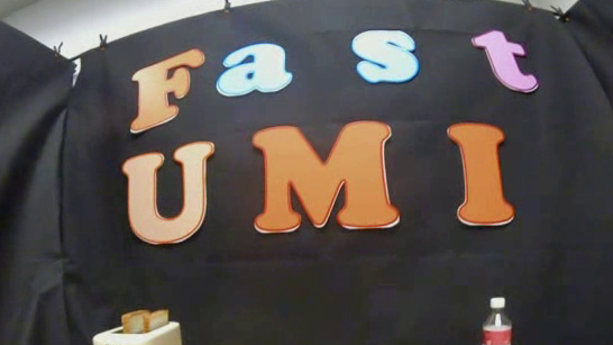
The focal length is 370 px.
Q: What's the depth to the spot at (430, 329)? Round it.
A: 75 cm.
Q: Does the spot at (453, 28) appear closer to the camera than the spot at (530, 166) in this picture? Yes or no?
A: No.
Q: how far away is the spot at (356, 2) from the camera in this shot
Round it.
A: 108 cm.
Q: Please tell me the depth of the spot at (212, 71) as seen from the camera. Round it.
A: 104 cm.
